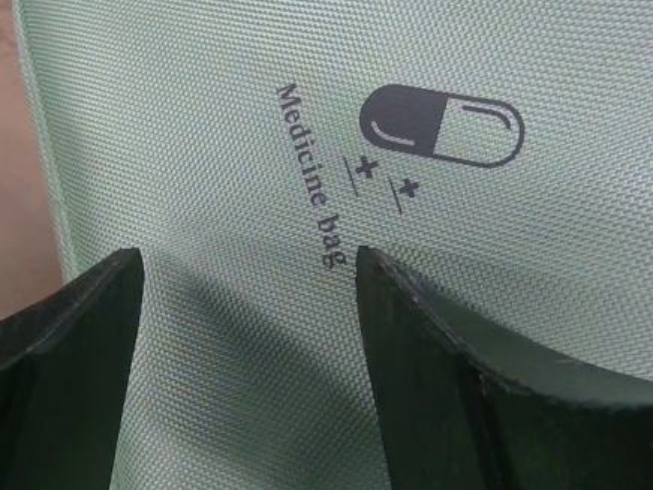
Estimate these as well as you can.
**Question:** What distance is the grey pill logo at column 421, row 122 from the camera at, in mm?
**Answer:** The grey pill logo at column 421, row 122 has a depth from the camera of 137 millimeters.

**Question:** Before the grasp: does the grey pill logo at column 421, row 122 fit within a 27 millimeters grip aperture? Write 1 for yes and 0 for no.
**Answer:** 1

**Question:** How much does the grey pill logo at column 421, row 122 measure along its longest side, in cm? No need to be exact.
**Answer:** The real-world length of the grey pill logo at column 421, row 122 comes to approximately 4 centimeters.

